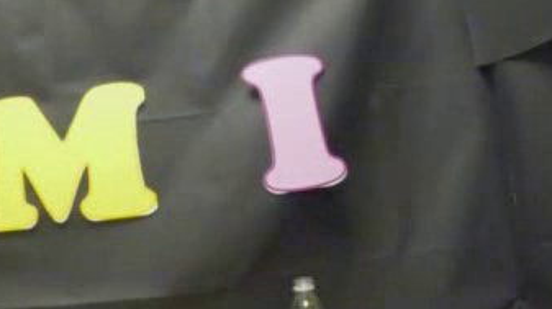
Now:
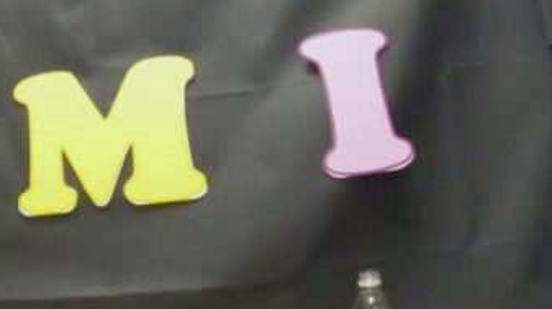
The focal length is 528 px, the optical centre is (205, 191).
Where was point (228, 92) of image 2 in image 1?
[176, 115]
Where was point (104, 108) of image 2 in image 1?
[61, 131]
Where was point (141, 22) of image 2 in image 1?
[96, 49]
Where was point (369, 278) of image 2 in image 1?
[303, 284]
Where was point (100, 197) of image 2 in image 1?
[59, 214]
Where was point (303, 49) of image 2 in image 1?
[246, 75]
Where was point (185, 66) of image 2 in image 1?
[137, 91]
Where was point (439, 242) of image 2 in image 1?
[373, 251]
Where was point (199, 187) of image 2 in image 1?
[149, 204]
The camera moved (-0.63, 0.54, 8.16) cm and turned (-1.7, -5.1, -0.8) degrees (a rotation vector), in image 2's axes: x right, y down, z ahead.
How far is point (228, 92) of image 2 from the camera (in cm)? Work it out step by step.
In image 1: (176, 115)
Lens distortion: too large to triangulate
Depth by eye ~ 93.6 cm
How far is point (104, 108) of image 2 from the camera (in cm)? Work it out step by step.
In image 1: (61, 131)
Lens distortion: too large to triangulate
Depth by eye ~ 95.6 cm
